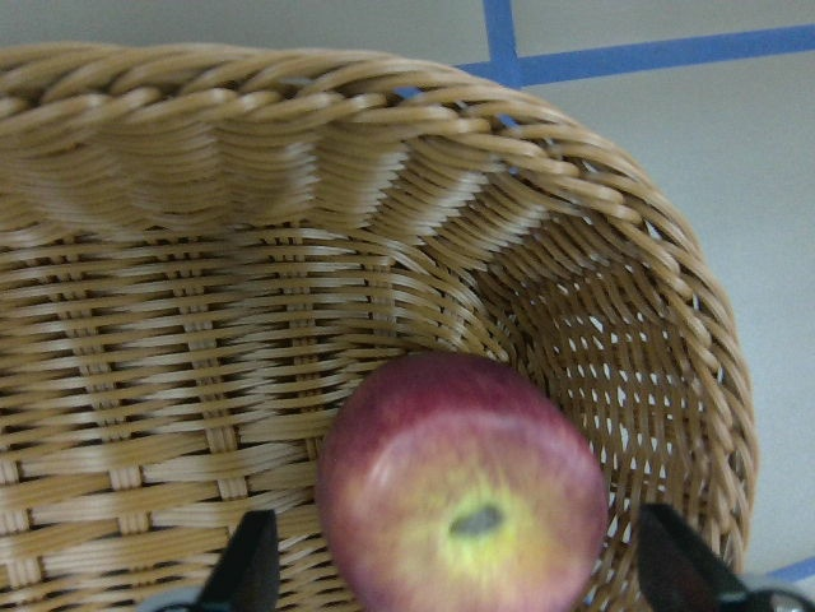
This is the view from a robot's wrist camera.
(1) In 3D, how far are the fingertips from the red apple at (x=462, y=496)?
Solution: 0.8 centimeters
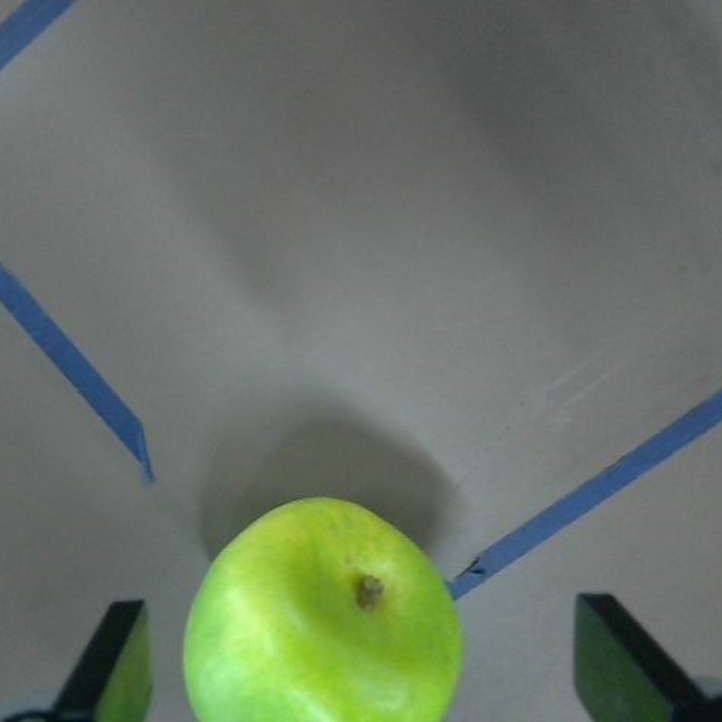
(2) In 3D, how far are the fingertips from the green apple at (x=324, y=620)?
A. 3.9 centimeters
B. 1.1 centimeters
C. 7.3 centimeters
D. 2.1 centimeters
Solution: A
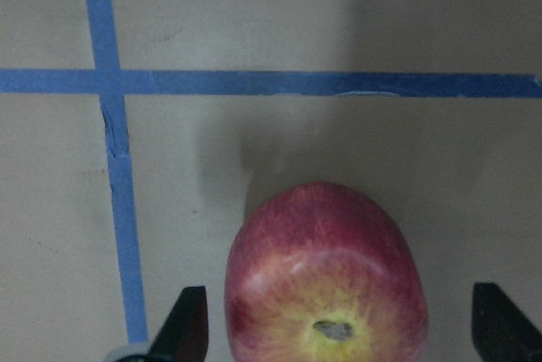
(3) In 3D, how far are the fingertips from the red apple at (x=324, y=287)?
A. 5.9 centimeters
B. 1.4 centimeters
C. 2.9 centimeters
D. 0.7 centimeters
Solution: C
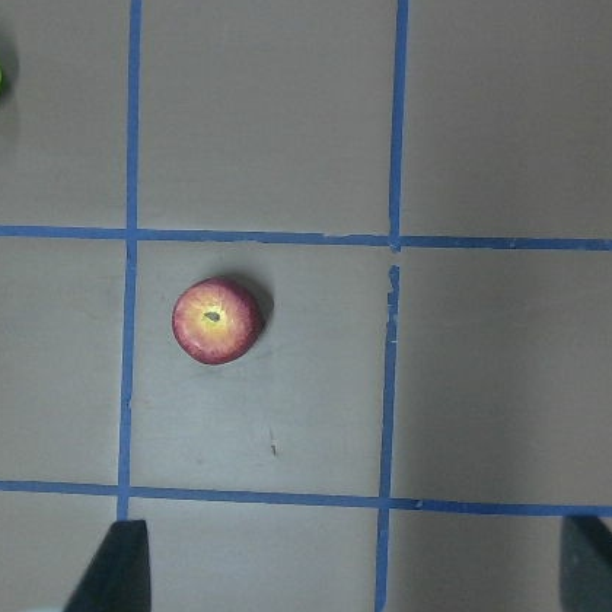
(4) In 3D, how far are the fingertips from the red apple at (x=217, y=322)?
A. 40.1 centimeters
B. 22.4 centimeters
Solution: A
